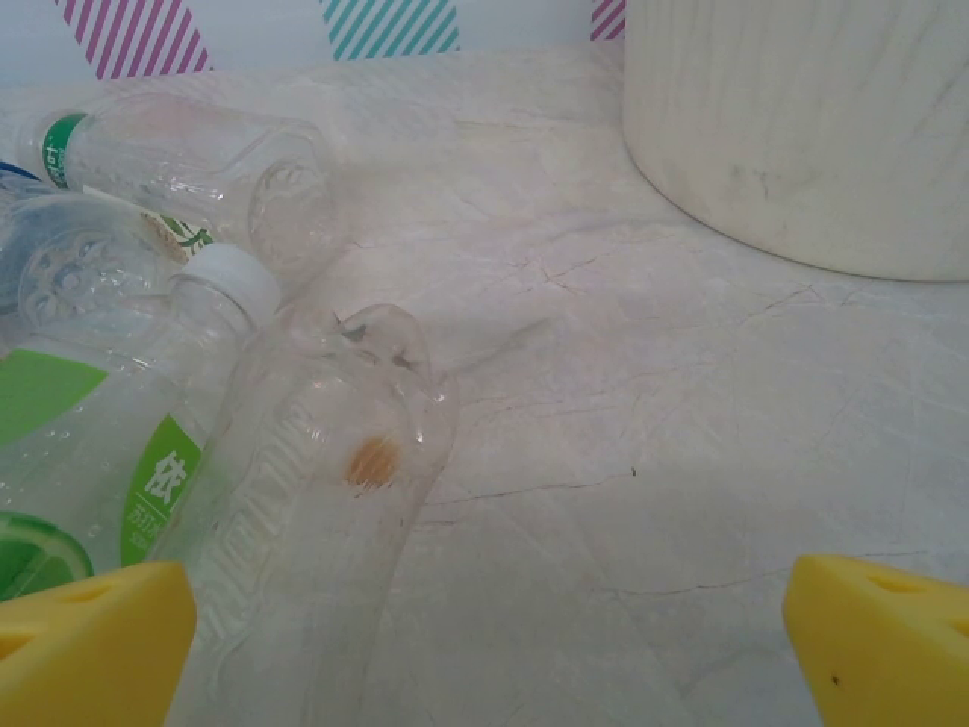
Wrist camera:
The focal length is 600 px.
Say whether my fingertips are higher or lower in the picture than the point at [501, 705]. In the picture, the fingertips appear higher than the point at [501, 705].
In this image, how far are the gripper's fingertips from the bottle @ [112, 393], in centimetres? My estimate: 11.3 centimetres.
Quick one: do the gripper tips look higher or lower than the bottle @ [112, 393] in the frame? The gripper tips are lower in the frame.
